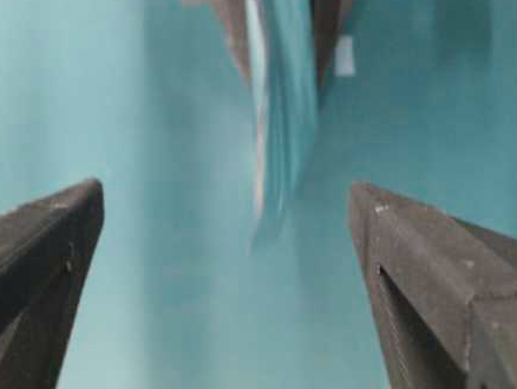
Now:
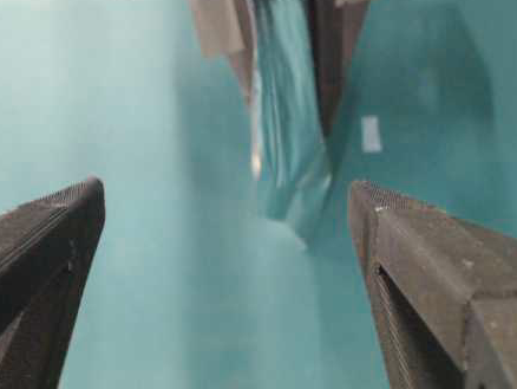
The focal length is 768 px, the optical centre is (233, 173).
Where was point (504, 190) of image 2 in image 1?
[495, 127]
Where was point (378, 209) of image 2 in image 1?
on the gripper
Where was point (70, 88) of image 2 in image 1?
[30, 5]
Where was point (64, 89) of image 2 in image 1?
[24, 7]
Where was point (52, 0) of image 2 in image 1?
out of view
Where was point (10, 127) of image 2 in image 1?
out of view
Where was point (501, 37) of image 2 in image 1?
out of view
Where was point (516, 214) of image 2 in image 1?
[505, 152]
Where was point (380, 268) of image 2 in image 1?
on the gripper
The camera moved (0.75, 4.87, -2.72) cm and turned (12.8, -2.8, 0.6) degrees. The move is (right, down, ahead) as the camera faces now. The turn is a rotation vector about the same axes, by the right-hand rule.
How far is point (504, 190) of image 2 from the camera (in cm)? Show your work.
Same point in image 1: (495, 127)
Lens distortion: small
Without the rotation = (495, 127) rotated by (-12.8, 2.8, -0.6) degrees = (541, 297)
Parallax in y = 297 − 190 = 107 px
Pixels from centre = 297 − 173 = 124 px
Depth = (focal length × move down − pixels from centre × move ahead) ÷ parallax = (768 × 4.87 − 124 × (-2.72)) ÷ 107 = (3740.16 − (-337.28)) ÷ 107 = 4077.44 ÷ 107 = 38.1 cm
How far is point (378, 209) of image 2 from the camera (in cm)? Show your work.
Same point in image 1: it moves with the camera, so can't triangulate
Depth ≈ 13.1 cm
